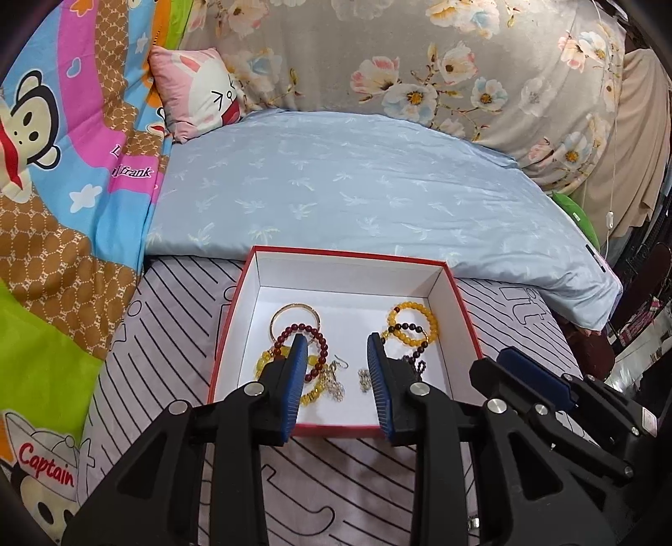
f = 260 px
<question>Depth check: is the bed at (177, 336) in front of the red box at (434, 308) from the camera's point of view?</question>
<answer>yes</answer>
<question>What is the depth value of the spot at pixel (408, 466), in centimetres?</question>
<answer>17.9 centimetres</answer>
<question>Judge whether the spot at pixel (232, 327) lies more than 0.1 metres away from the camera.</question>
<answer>yes</answer>
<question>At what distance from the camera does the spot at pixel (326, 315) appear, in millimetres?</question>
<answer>296 millimetres</answer>
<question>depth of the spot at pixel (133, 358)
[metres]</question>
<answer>0.210 metres</answer>
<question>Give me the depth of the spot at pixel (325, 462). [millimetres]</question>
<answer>179 millimetres</answer>
